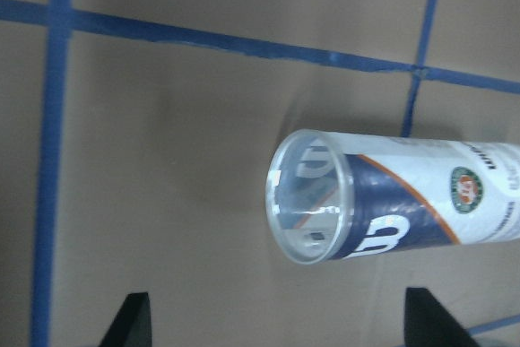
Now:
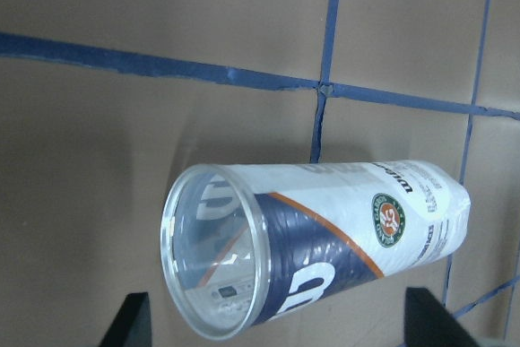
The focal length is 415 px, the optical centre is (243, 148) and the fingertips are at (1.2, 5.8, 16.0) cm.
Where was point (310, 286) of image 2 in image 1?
[386, 233]
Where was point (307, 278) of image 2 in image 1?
[384, 226]
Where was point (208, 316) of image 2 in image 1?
[299, 248]
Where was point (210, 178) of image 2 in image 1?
[310, 142]
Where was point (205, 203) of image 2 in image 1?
[304, 164]
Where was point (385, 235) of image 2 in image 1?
[460, 202]
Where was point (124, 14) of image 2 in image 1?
[250, 9]
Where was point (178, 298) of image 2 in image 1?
[277, 233]
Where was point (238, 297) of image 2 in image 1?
[325, 240]
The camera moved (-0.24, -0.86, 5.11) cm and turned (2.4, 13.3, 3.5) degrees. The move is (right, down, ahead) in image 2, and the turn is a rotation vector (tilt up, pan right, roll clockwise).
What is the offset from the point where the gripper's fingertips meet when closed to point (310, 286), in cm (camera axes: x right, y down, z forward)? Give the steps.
Same point in image 1: (386, 233)
Lens distortion: small
With the camera's turn undone = (386, 233) rotated by (-2.4, -13.3, -3.5) degrees = (290, 241)
Parallax in y = 241 - 286 = -45 px
Pixels from centre = 241 - 148 = 93 px
Depth = (focal length · move down - pixels from centre · move ahead) / parallax = (415 · (-0.86) - 93 · 5.11) / (-45) = (-356.9 - 475.23) / (-45) = -832.13 / (-45) = 18.5 cm
Right of the camera = (x - centre x) · depth / focal length = (310 - 243) · 18.5 / 415 = 3.0 cm
Down from the camera = (y - centre y) · depth / focal length = (286 - 148) · 18.5 / 415 = 6.2 cm
Offset = (right, down, depth) - fingertips = (3.0, 6.2, 18.5) - (1.2, 5.8, 16.0) = (1.8, 0.4, 2.5) cm
Between the fingers? no
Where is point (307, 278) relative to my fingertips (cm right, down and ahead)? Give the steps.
Same point in image 1: (384, 226)
Lens distortion: small
With the camera's turn undone = (384, 226) rotated by (-2.4, -13.3, -3.5) degrees = (288, 234)
Parallax in y = 234 - 278 = -44 px
Pixels from centre = 234 - 148 = 86 px
Depth = (focal length · move down - pixels from centre · move ahead) / parallax = (415 · (-0.86) - 86 · 5.11) / (-44) = (-356.9 - 439.46) / (-44) = -796.36 / (-44) = 18.1 cm
Right of the camera = (x - centre x) · depth / focal length = (307 - 243) · 18.1 / 415 = 2.8 cm
Down from the camera = (y - centre y) · depth / focal length = (278 - 148) · 18.1 / 415 = 5.7 cm
Offset = (right, down, depth) - fingertips = (2.8, 5.7, 18.1) - (1.2, 5.8, 16.0) = (1.6, -0.1, 2.1) cm
Between the fingers? no
